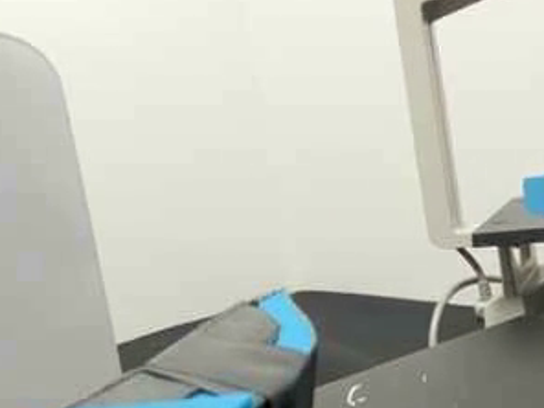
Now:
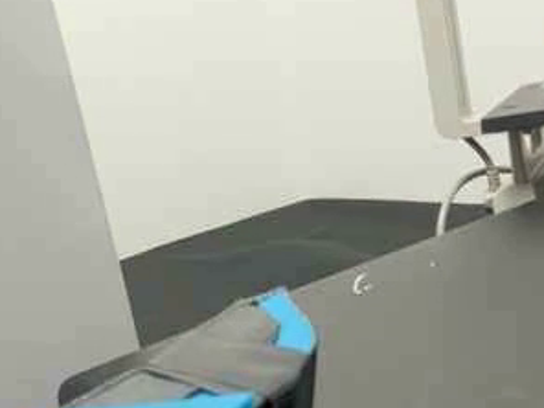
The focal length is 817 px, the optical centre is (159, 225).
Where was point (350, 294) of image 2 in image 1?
[343, 406]
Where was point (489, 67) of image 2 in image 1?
[482, 179]
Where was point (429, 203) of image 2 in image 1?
[423, 301]
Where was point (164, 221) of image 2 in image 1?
[160, 308]
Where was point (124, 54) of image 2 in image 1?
[127, 144]
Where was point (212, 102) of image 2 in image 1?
[211, 192]
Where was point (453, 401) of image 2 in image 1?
out of view
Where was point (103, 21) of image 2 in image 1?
[109, 112]
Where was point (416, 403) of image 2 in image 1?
out of view
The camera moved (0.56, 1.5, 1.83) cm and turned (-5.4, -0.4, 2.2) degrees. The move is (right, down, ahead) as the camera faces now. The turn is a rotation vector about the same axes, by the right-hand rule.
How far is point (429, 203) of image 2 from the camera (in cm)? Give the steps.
Same point in image 1: (423, 301)
Lens distortion: small
Corrected for the turn = (423, 301) rotated by (5.4, 0.4, -2.2) degrees = (430, 214)
Parallax in y = 214 - 203 = 11 px
Pixels from centre = 214 - 225 = -11 px
Depth = (focal length * move down - pixels from centre * move ahead) / parallax = (817 * 1.5 - (-11) * 1.83) / 11 = (1225.5 - (-20.13)) / 11 = 1245.63 / 11 = 113.2 cm
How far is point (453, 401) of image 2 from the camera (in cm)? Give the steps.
Same point in image 1: out of view, so can't triangulate
Depth ~ 27.9 cm
